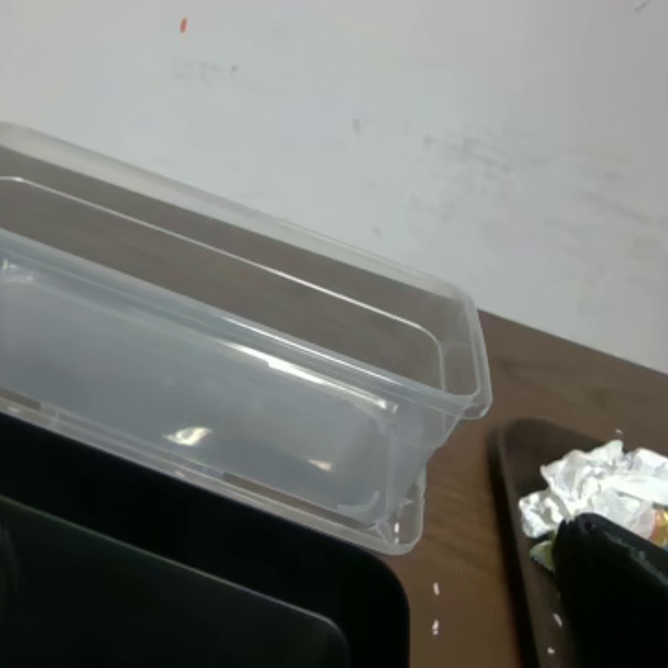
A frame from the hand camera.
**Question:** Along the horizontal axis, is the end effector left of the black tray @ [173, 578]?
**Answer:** no

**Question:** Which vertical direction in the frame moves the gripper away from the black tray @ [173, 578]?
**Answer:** up

